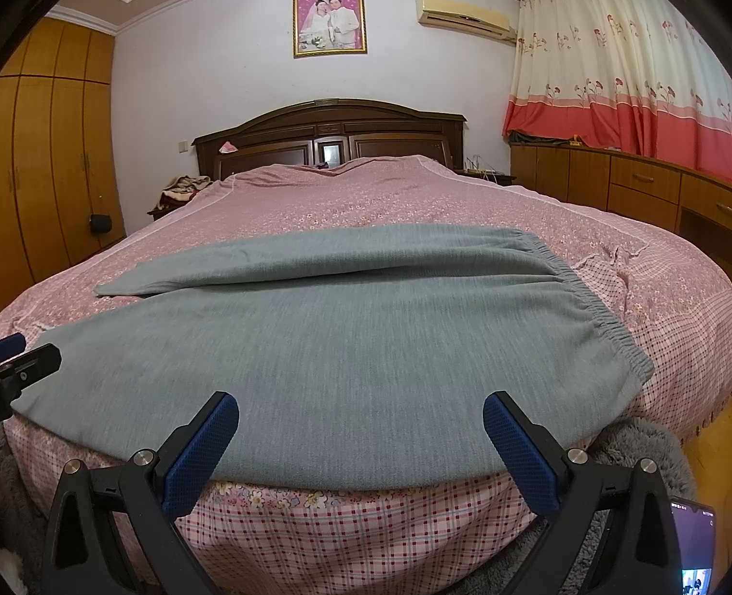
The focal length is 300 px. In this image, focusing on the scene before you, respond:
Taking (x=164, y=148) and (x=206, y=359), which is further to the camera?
(x=164, y=148)

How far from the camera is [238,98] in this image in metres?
1.870

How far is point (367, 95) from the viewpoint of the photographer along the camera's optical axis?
1993 mm

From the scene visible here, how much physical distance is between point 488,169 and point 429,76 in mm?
956

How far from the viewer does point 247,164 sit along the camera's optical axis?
2051mm

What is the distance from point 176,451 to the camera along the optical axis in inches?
2.57

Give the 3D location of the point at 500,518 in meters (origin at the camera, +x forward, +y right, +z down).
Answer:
(0.112, 0.070, 0.112)

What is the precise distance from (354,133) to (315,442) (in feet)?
7.844

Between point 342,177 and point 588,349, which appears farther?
point 342,177

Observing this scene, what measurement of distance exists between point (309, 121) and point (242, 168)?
631 mm

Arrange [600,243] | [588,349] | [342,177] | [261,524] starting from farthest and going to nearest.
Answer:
1. [342,177]
2. [600,243]
3. [588,349]
4. [261,524]

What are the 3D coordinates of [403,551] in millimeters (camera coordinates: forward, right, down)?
(104, 19, 120)

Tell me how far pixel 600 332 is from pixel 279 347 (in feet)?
0.757

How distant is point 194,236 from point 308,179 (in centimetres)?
120.2

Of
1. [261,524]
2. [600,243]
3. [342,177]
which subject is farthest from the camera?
[342,177]

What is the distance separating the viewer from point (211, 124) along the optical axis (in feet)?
6.279

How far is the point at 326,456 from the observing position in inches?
4.87

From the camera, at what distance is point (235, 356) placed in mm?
190

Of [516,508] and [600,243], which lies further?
[600,243]

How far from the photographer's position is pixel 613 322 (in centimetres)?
17.4

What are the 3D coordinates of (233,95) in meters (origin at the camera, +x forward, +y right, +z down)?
(1.852, -1.058, -1.653)

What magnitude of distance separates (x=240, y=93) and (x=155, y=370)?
100.13 inches

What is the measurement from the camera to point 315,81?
74.91 inches
